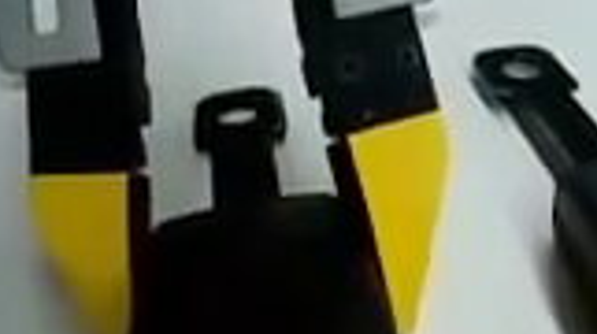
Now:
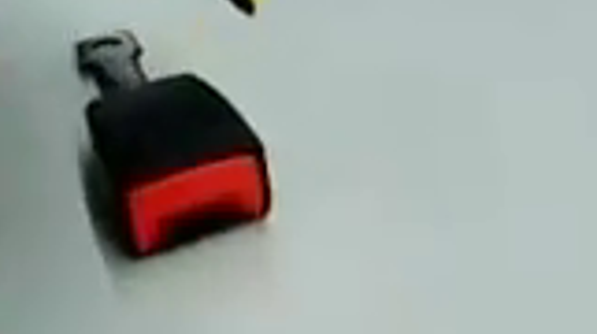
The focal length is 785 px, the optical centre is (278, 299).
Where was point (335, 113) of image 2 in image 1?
out of view
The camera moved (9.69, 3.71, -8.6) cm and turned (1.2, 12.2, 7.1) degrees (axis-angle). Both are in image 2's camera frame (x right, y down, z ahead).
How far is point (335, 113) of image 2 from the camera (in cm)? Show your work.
In image 1: out of view, so can't triangulate
Estimated depth ≈ 30.7 cm
